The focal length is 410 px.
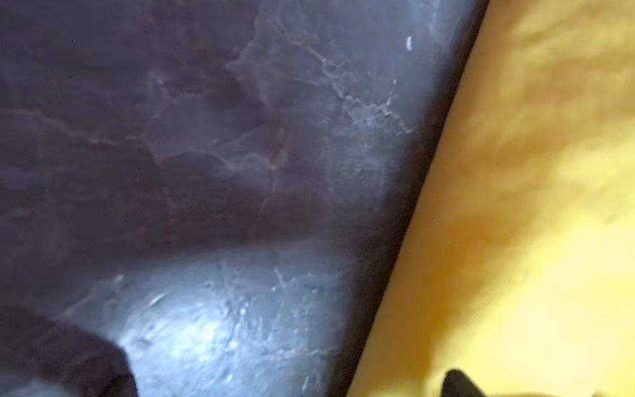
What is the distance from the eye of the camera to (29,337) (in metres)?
0.083

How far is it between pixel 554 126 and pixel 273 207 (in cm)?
8.2

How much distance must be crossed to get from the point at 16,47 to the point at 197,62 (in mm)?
33

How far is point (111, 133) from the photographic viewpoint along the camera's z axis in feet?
0.263

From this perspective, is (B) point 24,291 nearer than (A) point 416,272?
Yes

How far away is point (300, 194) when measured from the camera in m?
0.112

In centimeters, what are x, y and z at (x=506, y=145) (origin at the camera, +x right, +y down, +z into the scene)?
(5.3, -1.5, 12.3)

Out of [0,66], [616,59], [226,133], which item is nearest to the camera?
[0,66]

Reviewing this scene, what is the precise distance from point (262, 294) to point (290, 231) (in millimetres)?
17

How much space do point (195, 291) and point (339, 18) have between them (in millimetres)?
73

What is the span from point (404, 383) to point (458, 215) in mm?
46

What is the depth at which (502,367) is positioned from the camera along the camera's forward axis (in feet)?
0.417

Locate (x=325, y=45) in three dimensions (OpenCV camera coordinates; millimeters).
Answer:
(2, -37, 103)

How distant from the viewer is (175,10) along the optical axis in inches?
3.17

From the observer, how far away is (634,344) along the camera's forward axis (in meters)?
0.152

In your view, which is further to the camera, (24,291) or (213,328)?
(213,328)

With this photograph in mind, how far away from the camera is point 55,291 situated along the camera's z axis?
0.083 metres

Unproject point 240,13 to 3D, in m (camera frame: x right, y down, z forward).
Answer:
(-0.017, -0.039, 0.088)

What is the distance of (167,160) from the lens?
0.290ft

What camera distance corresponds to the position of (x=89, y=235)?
3.29 inches

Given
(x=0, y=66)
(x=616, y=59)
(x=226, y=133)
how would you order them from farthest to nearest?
(x=616, y=59), (x=226, y=133), (x=0, y=66)

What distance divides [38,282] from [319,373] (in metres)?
0.086

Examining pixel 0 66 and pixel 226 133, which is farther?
pixel 226 133
